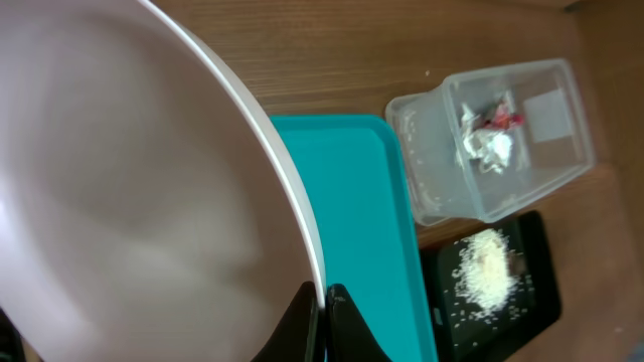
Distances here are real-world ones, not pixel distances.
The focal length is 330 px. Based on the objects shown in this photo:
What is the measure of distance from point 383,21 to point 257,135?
1.592 ft

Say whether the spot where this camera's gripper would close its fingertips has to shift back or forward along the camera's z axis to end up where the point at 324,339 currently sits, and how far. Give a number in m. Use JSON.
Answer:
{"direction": "back", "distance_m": 0.021}

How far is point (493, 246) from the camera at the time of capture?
540 mm

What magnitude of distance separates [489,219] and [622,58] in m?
0.730

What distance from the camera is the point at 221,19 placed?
1.213ft

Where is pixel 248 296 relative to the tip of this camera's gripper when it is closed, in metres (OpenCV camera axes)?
(-0.030, 0.013, 0.038)

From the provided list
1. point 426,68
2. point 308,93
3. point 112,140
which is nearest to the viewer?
point 112,140

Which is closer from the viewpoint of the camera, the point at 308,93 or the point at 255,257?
the point at 255,257

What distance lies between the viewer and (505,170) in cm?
57.9

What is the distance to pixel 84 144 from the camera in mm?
135

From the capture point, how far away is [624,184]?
2.702 feet

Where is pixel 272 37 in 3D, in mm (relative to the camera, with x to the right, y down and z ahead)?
(-62, -176, 397)

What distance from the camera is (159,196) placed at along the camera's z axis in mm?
139

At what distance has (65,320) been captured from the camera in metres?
0.151

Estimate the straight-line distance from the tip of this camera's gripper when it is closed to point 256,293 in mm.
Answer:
45

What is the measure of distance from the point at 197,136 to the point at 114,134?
41mm

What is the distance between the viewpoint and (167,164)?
0.131 meters

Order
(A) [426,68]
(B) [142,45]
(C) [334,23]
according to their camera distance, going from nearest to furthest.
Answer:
(B) [142,45] < (C) [334,23] < (A) [426,68]

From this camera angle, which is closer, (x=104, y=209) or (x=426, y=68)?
(x=104, y=209)

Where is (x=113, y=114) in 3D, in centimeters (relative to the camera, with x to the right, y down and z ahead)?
(-8.2, -2.7, 12.7)

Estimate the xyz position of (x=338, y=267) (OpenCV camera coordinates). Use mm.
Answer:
(18, 104, 397)

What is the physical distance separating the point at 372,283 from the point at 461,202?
0.151 meters

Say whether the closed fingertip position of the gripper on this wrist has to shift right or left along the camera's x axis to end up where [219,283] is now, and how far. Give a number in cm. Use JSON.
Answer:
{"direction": "left", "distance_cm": 4.4}

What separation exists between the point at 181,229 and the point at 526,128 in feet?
2.126

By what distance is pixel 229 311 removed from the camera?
138 millimetres

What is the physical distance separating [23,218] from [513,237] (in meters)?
0.639

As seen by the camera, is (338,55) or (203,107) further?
(338,55)
